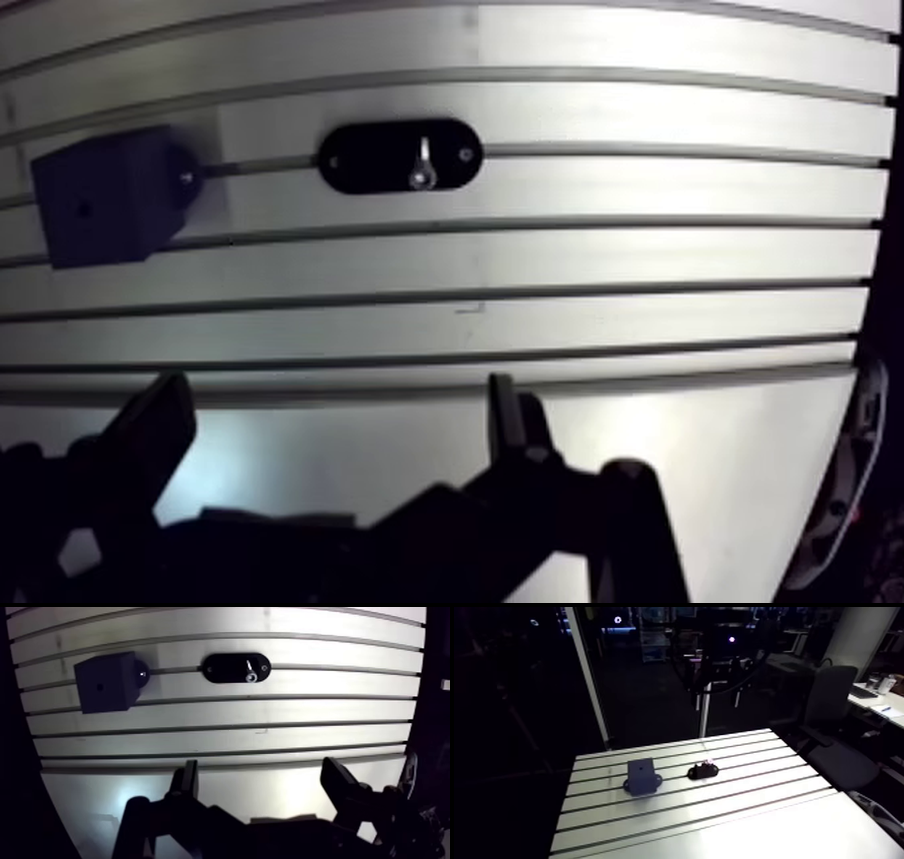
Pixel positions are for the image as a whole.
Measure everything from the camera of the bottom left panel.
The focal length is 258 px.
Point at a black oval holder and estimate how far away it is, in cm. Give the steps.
Location: (235, 668)
Opposite edges: (200, 668), (271, 668)
Size in the image = 271 - 200 = 71 px
Physical size ≈ 10.8 cm
Depth = focal length · physical size / size in the image = 258 · 10.8 / 71 = 39.2 cm
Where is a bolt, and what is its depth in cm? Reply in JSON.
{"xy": [250, 673], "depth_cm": 34.3}
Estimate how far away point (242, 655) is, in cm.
37.2
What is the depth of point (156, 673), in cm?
39.5
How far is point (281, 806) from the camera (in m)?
0.492
